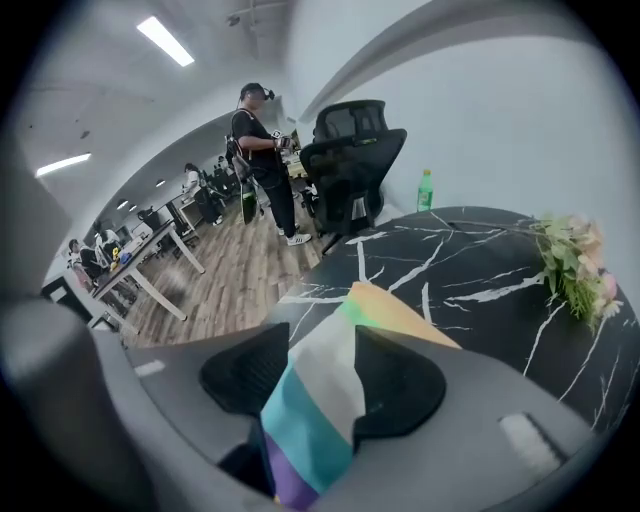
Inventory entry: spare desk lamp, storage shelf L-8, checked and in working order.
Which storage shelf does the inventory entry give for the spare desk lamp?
Shelf L-8

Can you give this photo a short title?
Gripping a striped cloth

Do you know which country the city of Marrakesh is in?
Marrakesh is in Morocco.

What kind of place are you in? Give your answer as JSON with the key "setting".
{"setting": "office"}

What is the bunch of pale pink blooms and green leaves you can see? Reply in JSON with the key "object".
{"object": "bouquet of flowers"}

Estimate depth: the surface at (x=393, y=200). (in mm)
1158 millimetres.

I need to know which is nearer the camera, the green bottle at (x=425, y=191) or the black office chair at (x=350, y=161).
The green bottle.

